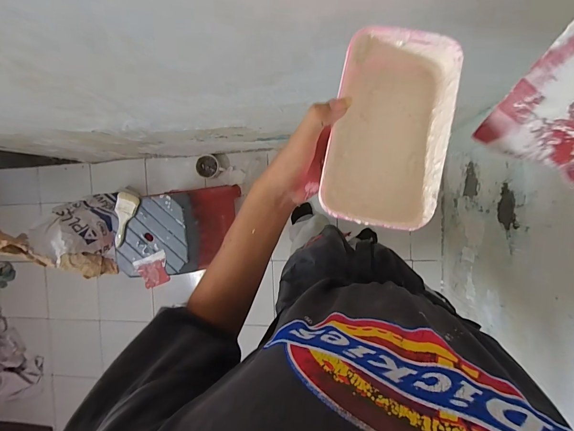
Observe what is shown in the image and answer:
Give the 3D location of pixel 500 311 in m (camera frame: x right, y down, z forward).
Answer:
(0.577, 0.261, 0.870)

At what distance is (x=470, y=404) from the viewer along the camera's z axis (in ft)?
0.677

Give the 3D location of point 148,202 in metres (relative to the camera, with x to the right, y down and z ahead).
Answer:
(-0.455, -0.043, 1.057)

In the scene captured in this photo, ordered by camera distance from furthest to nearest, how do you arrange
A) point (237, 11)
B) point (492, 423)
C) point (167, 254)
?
point (167, 254)
point (237, 11)
point (492, 423)

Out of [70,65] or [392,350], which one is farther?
[70,65]

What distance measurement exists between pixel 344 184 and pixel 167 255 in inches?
33.11

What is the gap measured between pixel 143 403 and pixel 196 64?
508 millimetres

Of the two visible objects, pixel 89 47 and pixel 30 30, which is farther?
pixel 89 47

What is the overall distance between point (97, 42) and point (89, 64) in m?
0.077

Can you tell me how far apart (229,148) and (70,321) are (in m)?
1.232

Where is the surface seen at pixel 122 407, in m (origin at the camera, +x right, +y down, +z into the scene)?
(-0.125, 0.147, 0.245)

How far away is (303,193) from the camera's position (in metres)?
0.367

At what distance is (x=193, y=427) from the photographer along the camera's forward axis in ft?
0.669

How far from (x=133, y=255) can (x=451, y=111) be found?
41.36 inches

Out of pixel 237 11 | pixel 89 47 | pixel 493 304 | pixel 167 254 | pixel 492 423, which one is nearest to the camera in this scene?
pixel 492 423

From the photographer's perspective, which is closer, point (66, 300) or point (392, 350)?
point (392, 350)

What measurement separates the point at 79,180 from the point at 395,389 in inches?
71.74

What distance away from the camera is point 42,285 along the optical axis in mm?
1652

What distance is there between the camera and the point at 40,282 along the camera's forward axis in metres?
1.644

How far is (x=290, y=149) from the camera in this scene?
32.4 centimetres

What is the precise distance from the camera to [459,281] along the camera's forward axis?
115.5 centimetres

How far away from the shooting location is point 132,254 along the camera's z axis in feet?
3.537

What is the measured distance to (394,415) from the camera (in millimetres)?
195
